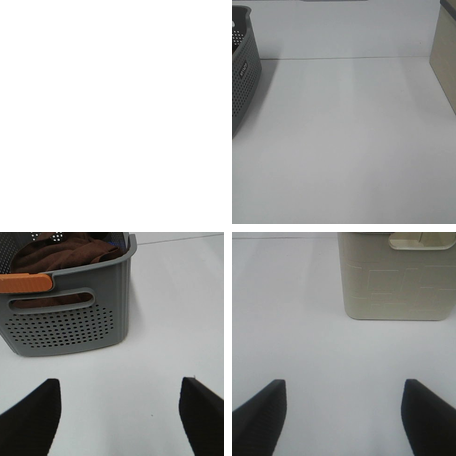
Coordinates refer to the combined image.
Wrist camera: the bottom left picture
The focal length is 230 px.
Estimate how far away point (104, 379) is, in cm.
40.8
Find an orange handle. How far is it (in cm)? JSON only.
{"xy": [11, 282], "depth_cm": 29.0}
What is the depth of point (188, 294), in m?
0.55
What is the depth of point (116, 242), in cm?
53.4
